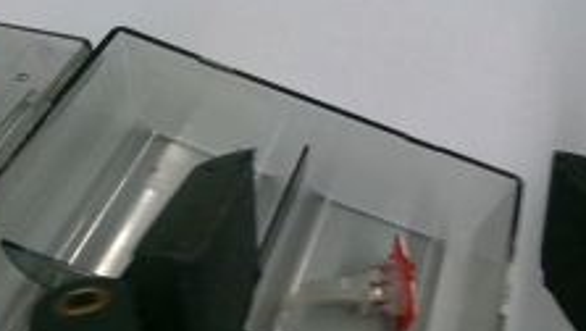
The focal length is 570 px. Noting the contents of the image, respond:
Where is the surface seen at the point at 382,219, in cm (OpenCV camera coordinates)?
(3.1, 1.8, 19.1)

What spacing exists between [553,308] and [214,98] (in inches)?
5.09

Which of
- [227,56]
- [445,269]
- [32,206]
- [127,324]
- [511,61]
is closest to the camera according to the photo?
[127,324]

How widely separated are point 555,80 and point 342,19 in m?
0.10

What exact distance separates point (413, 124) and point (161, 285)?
16.0 centimetres

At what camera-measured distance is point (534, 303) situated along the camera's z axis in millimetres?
183

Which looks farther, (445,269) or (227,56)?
(227,56)

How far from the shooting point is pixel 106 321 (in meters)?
0.07

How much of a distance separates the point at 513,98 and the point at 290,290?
12.7cm

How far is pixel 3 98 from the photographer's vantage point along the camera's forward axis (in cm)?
18.4

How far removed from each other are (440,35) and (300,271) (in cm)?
12.8

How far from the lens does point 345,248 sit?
18.4cm

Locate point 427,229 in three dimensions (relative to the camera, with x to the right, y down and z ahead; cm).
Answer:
(4.5, 2.1, 18.6)

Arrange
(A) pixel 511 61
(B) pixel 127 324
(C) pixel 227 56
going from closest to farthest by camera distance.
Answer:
1. (B) pixel 127 324
2. (C) pixel 227 56
3. (A) pixel 511 61

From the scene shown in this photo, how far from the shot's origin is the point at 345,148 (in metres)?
0.17

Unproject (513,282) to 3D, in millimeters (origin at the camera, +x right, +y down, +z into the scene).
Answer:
(75, 39, 186)

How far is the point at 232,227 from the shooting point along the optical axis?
8.7cm

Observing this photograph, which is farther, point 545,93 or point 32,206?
point 545,93

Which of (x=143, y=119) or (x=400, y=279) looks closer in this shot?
(x=400, y=279)

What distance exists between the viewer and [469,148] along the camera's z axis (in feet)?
0.70

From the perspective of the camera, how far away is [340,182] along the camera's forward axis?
0.600 feet

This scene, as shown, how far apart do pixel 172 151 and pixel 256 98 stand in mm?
44

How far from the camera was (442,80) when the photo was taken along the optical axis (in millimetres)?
231
